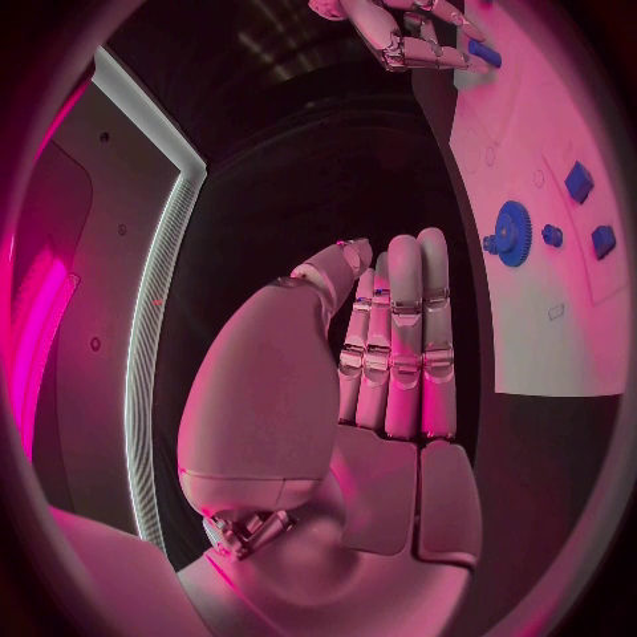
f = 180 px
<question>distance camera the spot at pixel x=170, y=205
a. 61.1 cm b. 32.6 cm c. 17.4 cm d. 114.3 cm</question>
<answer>d</answer>
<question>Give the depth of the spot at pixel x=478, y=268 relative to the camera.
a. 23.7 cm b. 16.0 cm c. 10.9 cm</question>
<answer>a</answer>
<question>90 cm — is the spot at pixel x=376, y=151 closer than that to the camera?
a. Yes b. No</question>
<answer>a</answer>
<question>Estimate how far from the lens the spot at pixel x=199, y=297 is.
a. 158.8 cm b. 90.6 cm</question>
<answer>b</answer>
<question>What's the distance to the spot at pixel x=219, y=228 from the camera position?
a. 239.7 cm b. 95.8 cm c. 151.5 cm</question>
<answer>b</answer>
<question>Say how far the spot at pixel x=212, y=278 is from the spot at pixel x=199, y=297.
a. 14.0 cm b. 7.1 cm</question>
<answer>a</answer>
